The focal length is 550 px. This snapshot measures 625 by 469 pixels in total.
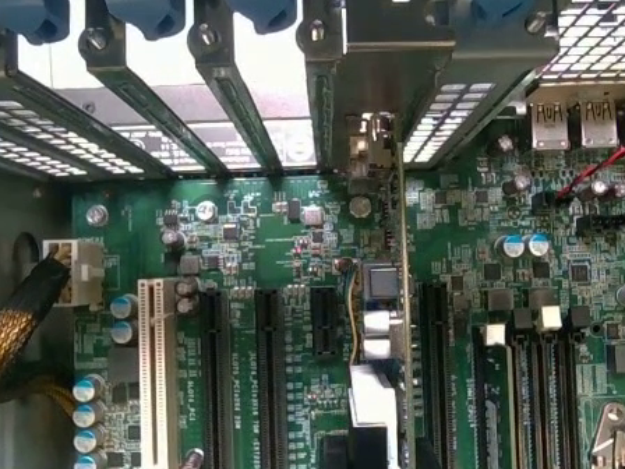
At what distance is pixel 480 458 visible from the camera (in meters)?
0.20

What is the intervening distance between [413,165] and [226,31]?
0.12 metres

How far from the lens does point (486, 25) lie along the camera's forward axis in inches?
3.97

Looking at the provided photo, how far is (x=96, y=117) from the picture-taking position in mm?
138

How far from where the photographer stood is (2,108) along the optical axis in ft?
0.41

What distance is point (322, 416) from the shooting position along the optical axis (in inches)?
8.04

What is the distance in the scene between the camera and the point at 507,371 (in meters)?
0.20

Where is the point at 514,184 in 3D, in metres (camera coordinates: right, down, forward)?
(0.077, -0.019, 0.206)

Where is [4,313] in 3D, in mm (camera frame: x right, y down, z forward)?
(-81, 21, 146)

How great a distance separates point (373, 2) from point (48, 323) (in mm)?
165

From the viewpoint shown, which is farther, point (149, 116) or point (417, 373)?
point (417, 373)

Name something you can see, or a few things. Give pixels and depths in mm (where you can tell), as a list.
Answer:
- gpu (377, 355)
- yellow braided cable (7, 342)
- motherboard (267, 244): 210 mm

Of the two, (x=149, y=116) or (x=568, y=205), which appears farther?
(x=568, y=205)

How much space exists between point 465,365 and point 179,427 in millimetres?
110

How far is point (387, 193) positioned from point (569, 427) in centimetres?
11.1

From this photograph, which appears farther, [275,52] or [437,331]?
[437,331]

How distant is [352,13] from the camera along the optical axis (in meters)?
0.10

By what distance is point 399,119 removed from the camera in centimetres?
14.2
